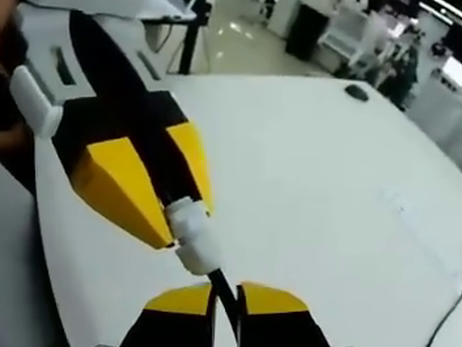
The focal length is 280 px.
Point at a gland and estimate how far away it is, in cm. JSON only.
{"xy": [190, 223], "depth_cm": 10.4}
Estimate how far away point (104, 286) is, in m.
0.25
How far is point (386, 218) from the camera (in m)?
0.45
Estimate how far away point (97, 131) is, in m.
0.10
